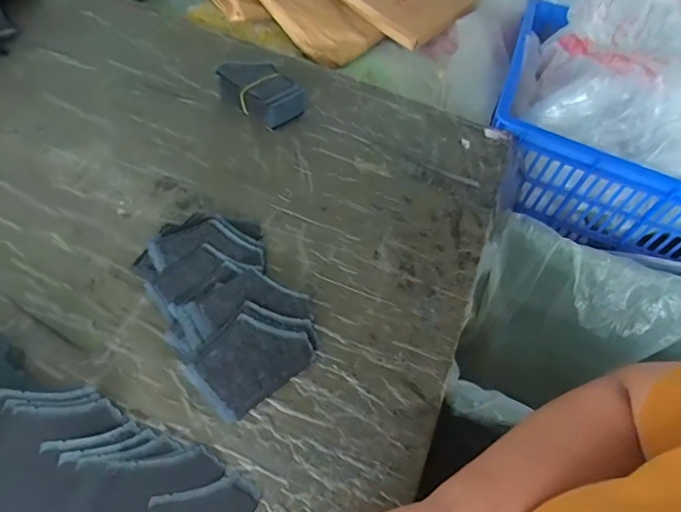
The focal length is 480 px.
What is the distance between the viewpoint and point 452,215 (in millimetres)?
604

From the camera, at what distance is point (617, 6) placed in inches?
30.58

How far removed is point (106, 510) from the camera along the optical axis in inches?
13.81

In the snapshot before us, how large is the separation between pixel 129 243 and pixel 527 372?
737mm

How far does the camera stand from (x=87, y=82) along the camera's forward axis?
2.165 ft

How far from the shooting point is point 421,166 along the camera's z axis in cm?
64.8

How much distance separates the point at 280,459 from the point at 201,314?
149mm

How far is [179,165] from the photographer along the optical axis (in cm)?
59.1

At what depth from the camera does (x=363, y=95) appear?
2.387ft

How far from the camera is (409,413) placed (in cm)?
43.5

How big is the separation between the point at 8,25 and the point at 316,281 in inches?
23.11

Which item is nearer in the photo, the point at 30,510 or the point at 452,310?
the point at 30,510

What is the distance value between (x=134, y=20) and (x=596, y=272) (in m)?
0.819

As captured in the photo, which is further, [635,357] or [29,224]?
[635,357]

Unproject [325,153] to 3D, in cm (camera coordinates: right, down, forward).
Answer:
(-2.1, -13.8, 64.1)

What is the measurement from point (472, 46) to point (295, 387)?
2.231ft

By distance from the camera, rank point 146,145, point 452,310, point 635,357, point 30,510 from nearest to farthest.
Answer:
1. point 30,510
2. point 452,310
3. point 146,145
4. point 635,357

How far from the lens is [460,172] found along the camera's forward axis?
65.7 cm

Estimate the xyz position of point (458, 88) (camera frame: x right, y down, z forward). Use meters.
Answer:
(0.199, -0.281, 0.806)

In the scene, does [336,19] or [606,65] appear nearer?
[606,65]

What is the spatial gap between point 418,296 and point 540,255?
33.9cm

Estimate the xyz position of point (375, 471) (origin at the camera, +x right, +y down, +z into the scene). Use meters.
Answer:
(0.029, 0.180, 0.400)

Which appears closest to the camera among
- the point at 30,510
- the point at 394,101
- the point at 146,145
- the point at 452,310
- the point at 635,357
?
the point at 30,510
